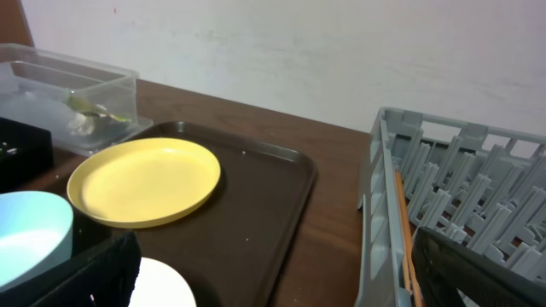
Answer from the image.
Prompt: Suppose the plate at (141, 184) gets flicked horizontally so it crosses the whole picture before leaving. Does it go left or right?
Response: right

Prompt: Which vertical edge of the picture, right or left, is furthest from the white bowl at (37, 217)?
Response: right

